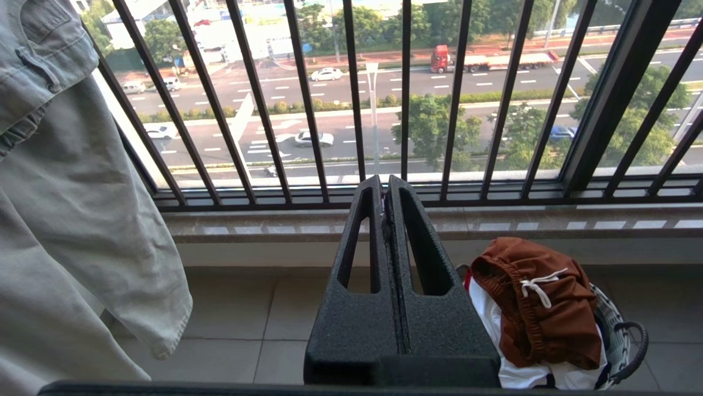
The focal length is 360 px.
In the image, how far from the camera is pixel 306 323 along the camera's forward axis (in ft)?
4.28

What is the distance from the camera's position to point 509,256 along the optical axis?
0.75 metres

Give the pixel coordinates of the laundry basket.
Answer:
(615, 336)
